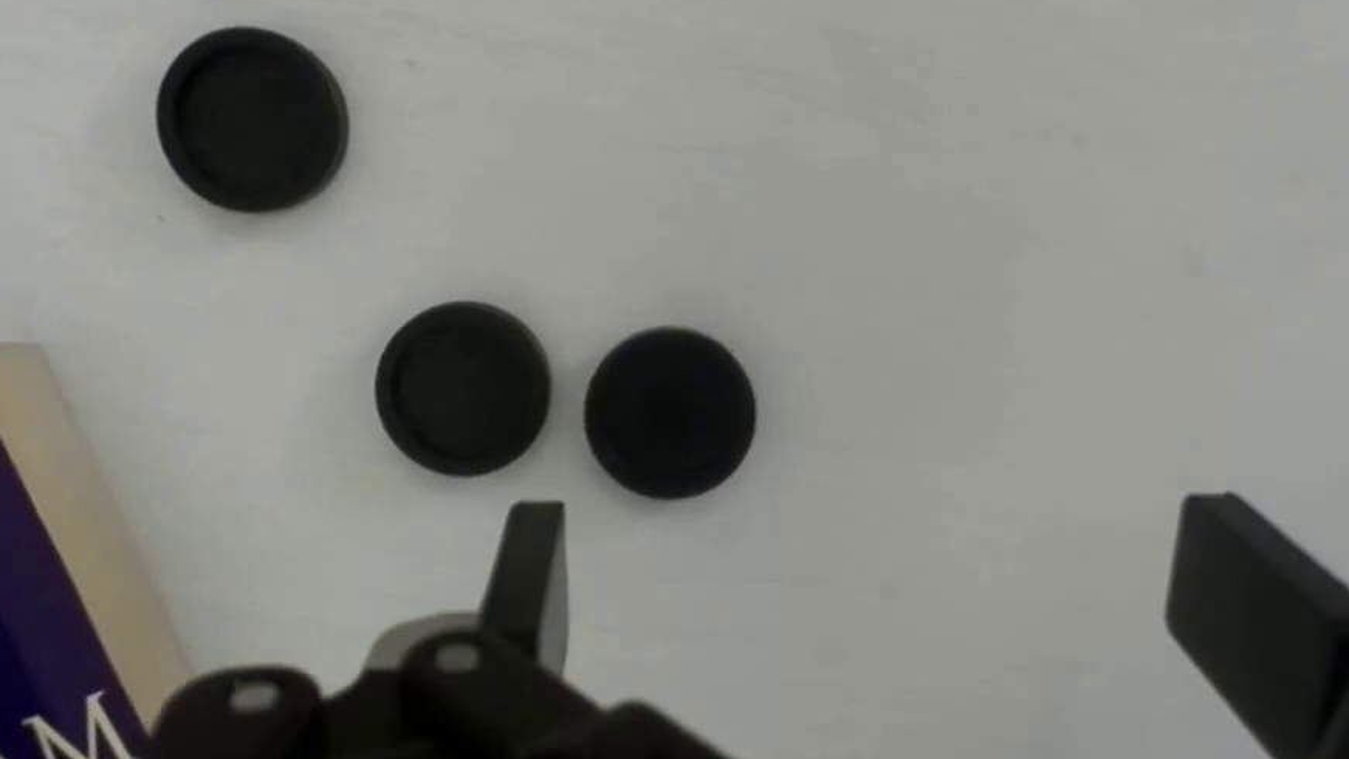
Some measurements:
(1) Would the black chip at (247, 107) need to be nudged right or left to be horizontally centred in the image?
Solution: Right.
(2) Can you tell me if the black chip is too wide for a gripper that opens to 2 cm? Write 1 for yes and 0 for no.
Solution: 1
